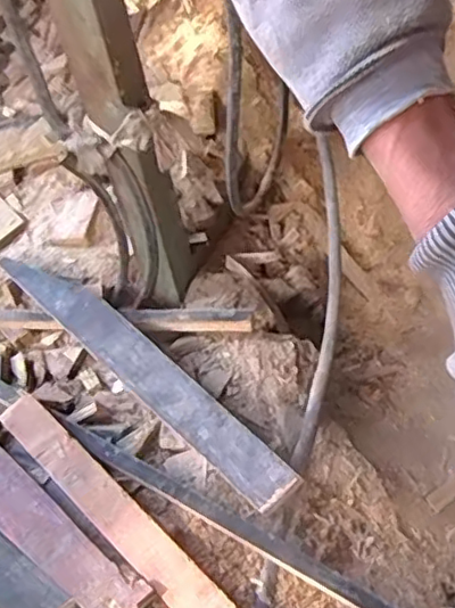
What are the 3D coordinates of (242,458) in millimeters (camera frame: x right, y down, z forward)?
(13, 137, 584)

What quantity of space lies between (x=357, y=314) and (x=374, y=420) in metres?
0.180

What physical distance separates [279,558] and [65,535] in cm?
17.9

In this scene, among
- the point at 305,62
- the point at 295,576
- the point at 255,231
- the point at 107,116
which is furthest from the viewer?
the point at 255,231

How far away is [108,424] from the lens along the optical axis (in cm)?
65.4

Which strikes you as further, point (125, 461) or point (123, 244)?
point (123, 244)

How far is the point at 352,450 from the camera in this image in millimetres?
622

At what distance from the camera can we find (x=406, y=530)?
22.93 inches

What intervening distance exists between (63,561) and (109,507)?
0.060 metres

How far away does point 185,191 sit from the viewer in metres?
0.819

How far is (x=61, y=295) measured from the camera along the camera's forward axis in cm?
72.2

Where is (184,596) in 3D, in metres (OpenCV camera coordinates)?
(-0.034, 0.230, 0.508)

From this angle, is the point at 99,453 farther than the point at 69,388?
No

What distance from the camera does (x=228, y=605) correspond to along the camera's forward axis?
0.501m

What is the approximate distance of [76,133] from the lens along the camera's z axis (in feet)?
2.031

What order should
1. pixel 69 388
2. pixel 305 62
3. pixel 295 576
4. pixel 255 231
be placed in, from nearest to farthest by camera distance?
pixel 305 62, pixel 295 576, pixel 69 388, pixel 255 231

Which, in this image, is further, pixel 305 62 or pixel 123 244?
pixel 123 244

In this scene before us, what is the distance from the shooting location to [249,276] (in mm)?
780

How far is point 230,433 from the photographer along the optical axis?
1.961 feet

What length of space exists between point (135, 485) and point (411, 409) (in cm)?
31.6

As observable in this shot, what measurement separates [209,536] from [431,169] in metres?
0.386

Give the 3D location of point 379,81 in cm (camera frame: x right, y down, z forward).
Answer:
(6.5, -9.3, 29.6)

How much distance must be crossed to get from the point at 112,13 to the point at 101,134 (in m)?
0.094
